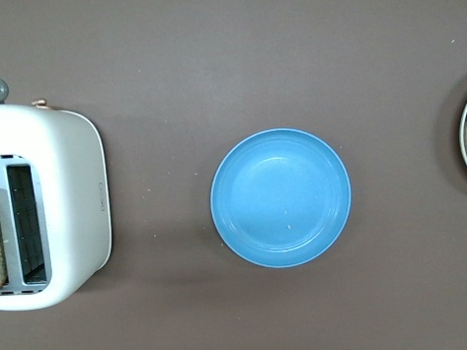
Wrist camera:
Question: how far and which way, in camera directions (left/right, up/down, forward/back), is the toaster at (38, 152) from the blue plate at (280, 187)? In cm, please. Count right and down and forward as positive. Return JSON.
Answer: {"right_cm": -27.1, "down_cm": -2.2, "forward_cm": -16.6}

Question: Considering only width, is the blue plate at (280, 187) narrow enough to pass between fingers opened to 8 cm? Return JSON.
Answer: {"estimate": false}

